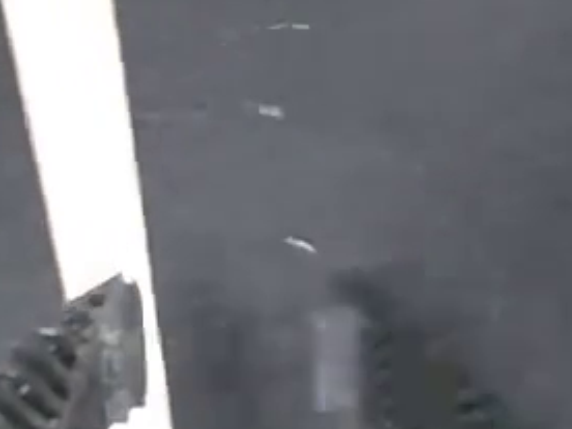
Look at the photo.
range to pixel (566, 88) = 150 millimeters
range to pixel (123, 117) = 138 millimeters
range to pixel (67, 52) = 133 millimeters
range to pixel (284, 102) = 142 millimeters
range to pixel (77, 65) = 134 millimeters
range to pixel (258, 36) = 138 millimeters
